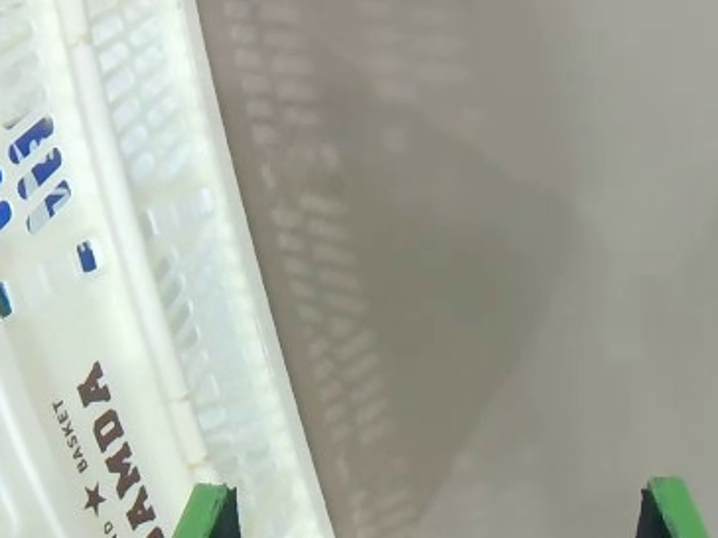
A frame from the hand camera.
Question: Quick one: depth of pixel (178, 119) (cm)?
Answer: 28.4 cm

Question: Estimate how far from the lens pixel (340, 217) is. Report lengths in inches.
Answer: 12.2 in

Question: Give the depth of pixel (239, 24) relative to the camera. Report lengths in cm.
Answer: 29.6 cm

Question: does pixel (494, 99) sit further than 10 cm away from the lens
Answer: Yep

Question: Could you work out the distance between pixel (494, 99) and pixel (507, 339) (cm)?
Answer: 10.3 cm

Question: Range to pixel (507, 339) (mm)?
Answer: 304 mm

